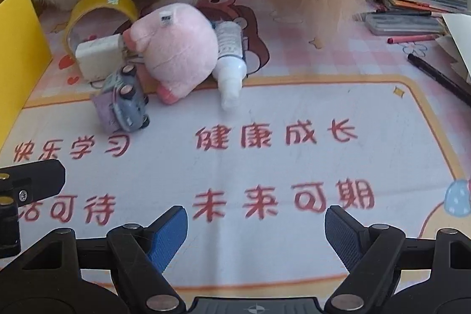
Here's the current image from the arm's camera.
Operator: If you're looking at the tape roll in the image and want to look at the white bottle seen at (229, 72) next, which way do you shift your gaze, right or left?
Robot: right
Operator: If the items were numbered upward starting from the bottom of the picture, which of the white bottle seen at (229, 72) or the tape roll gets the larger number?
Robot: the tape roll
Operator: To pass between the tape roll and the white bottle seen at (229, 72) without going around either, which side of the tape roll should the fingers skim past, right or left?
Robot: right
Operator: If you cropped rows off the bottom of the photo one at a time, which of the tape roll or the white bottle seen at (229, 72) would disappear first?
Robot: the white bottle
